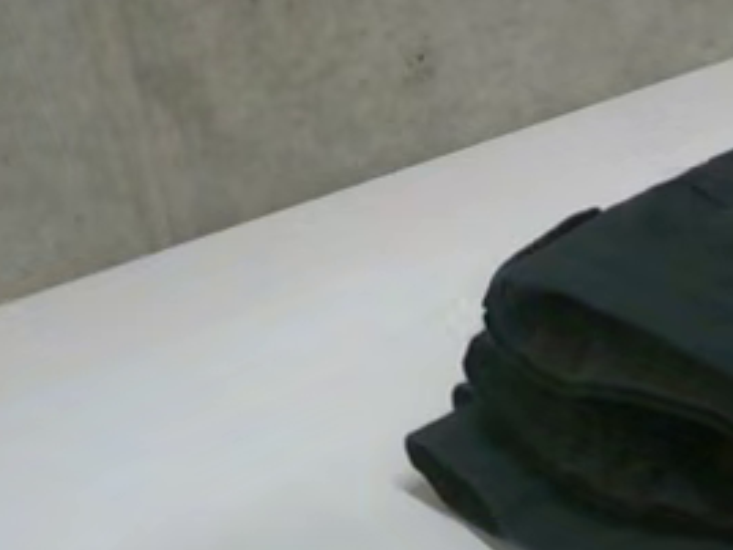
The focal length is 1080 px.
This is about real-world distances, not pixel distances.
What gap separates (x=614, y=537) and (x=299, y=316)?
0.28 meters

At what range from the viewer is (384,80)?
0.79 meters

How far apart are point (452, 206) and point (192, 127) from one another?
18.9 centimetres

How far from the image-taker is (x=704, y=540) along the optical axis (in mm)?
288

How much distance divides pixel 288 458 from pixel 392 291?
156mm

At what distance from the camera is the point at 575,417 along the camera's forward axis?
12.90 inches

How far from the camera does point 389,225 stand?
2.231ft

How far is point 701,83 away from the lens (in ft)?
2.79

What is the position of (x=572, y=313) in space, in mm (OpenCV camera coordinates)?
(62, 12, 322)

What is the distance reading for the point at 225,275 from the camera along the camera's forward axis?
665mm

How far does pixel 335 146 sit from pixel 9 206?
0.714ft

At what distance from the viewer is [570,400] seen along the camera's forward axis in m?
0.33

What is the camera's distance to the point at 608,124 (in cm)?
79.2

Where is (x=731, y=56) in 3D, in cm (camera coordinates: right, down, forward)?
(32.6, -19.5, 91.6)

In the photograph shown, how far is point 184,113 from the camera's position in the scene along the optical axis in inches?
29.07

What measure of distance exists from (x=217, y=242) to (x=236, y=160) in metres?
0.06

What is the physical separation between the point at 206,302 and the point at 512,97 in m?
0.33

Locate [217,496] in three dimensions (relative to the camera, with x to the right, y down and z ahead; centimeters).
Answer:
(-5.3, 7.9, 41.8)
